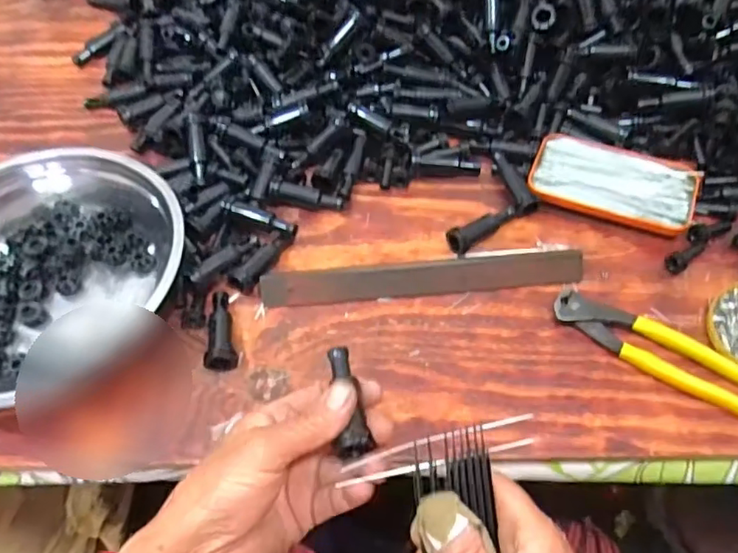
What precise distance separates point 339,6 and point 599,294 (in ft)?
1.320

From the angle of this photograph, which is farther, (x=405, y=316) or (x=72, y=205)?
(x=72, y=205)

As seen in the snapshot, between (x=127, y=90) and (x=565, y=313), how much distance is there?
1.667 ft

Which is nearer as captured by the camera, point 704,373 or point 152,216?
point 704,373

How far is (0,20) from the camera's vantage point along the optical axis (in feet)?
2.526

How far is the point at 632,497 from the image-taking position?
1082mm

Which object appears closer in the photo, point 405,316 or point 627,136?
point 405,316

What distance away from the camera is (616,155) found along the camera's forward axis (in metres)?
0.535

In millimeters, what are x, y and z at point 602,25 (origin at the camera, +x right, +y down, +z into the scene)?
(234, -251, 564)

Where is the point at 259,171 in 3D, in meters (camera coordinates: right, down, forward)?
(-0.100, -0.097, 0.552)

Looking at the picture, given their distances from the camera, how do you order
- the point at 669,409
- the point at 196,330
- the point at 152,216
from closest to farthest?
the point at 669,409, the point at 196,330, the point at 152,216

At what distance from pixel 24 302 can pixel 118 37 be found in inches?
13.44

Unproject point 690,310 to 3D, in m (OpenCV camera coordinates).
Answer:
(0.263, 0.028, 0.456)

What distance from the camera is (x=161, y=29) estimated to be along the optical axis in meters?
0.676

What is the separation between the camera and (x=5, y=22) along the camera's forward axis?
767 millimetres

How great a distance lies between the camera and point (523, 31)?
0.562 meters

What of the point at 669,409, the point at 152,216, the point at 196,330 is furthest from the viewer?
the point at 152,216

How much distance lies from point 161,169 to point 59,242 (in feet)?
0.361

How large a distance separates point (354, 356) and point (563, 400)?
16.5 cm

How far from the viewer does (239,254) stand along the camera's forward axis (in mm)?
504

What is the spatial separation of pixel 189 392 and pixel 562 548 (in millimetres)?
306

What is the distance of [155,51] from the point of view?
0.668 meters

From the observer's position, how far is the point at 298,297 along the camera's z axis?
489 mm
